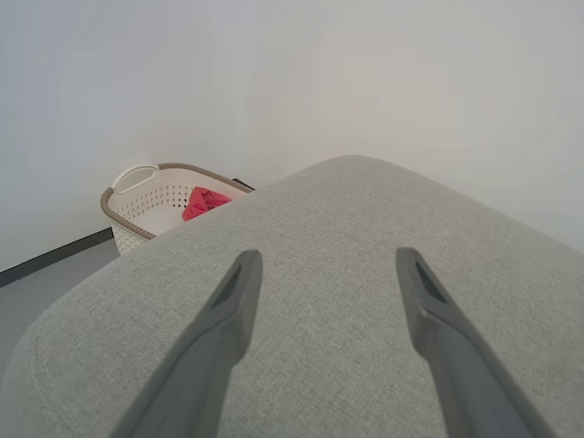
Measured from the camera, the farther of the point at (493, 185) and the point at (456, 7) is the point at (493, 185).
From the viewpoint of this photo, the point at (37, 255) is 623 mm away.
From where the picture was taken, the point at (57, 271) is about 620 mm away.
